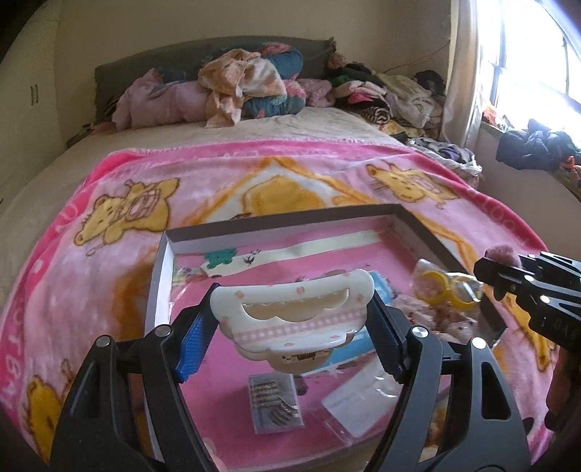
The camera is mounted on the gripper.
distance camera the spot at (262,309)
Around 3.6 in.
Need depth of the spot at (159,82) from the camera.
It's about 45.9 in away.
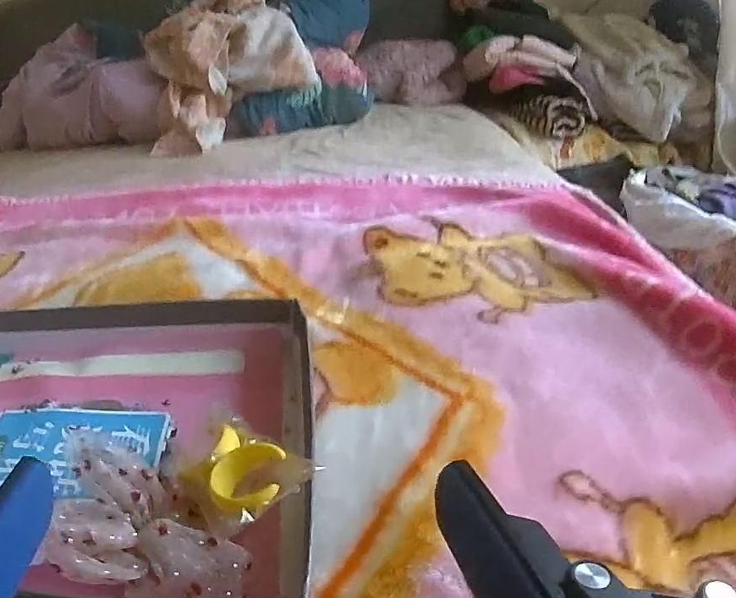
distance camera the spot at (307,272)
Around 18.7 in.
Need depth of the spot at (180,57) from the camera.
It's about 40.5 in away.
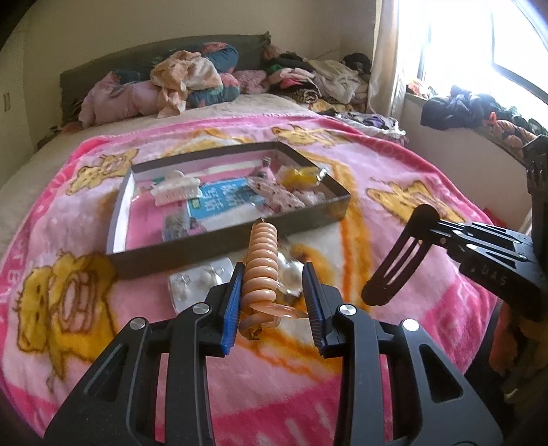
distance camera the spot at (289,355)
Around 6.0 in.
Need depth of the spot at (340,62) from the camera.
It's about 63.2 in away.
